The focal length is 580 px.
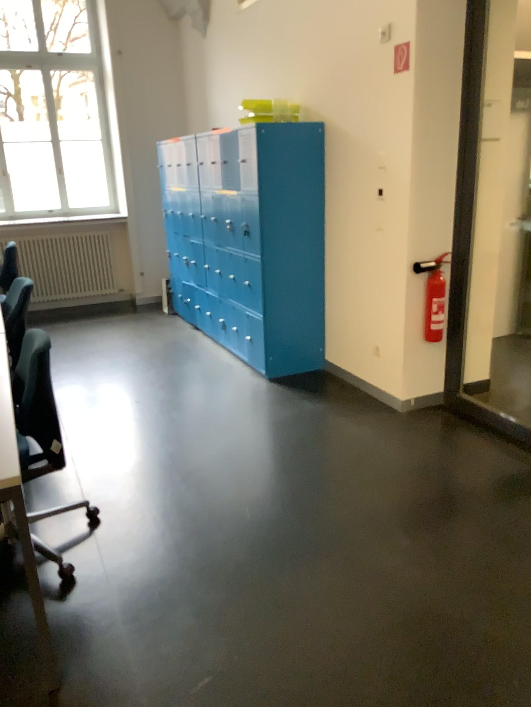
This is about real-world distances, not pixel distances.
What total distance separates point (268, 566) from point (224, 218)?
2.82 meters

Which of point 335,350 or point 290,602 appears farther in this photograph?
point 335,350

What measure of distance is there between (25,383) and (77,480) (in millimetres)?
740

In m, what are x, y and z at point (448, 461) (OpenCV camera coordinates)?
(0.95, 0.60, 3.00)

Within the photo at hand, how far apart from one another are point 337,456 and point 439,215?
151 centimetres

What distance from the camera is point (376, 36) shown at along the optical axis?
128 inches

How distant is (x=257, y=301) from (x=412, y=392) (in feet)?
4.09

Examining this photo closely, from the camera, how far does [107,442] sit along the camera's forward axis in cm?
333

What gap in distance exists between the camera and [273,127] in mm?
3836

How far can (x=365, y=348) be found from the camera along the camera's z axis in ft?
12.8

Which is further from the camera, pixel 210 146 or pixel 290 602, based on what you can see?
pixel 210 146

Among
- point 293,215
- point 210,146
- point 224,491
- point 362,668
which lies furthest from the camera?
point 210,146

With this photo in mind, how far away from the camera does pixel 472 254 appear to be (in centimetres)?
356

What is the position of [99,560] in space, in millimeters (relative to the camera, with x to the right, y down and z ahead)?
(-658, 860, 2314)

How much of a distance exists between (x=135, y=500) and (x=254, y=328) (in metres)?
1.83

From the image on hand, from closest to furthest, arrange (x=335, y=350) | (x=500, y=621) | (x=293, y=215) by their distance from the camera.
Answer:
(x=500, y=621) → (x=293, y=215) → (x=335, y=350)

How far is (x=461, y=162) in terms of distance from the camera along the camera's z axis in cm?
331

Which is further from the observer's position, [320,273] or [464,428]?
[320,273]

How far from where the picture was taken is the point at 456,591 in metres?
2.08

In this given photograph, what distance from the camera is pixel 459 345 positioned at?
368cm

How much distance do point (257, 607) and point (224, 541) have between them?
419 millimetres

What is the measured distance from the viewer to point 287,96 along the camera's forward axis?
14.0ft

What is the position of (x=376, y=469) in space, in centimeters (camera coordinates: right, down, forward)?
(57, 63, 295)
